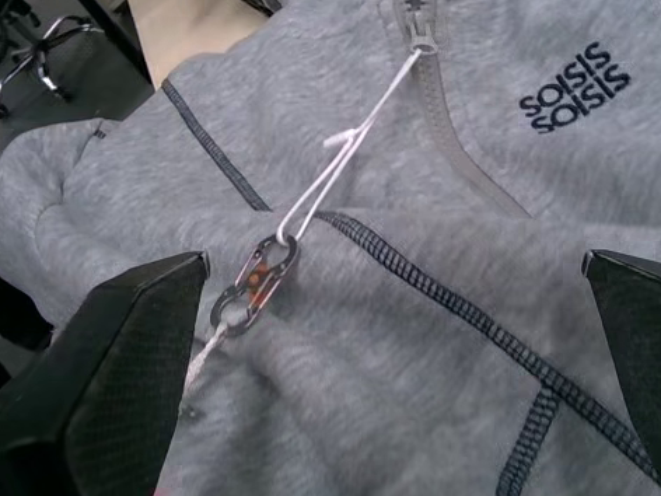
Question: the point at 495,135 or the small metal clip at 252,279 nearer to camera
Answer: the small metal clip at 252,279

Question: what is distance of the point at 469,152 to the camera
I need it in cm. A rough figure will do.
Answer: 17 centimeters

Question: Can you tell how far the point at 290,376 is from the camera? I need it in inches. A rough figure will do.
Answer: 5 inches

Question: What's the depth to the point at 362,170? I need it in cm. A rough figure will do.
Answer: 18 centimeters

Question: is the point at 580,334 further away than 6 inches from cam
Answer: no

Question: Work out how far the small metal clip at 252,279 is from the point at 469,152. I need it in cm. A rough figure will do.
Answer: 8 centimeters

